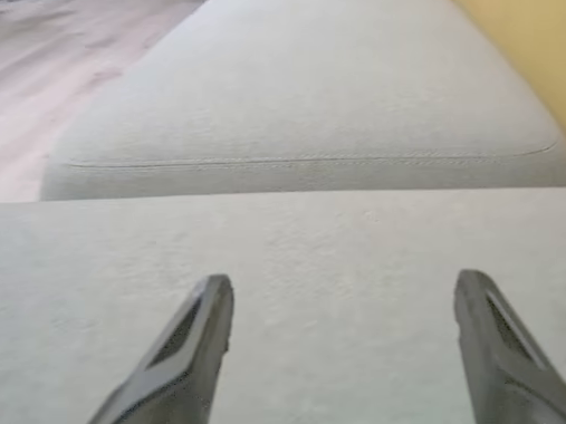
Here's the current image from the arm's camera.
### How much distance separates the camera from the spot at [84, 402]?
Its depth is about 0.22 m.

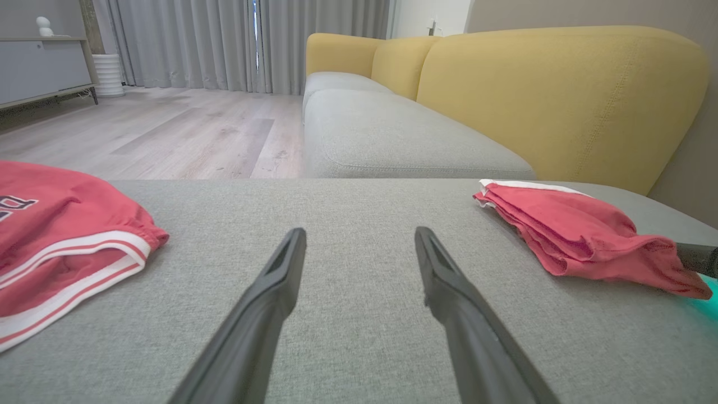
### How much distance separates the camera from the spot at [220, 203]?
Its depth is about 0.30 m.

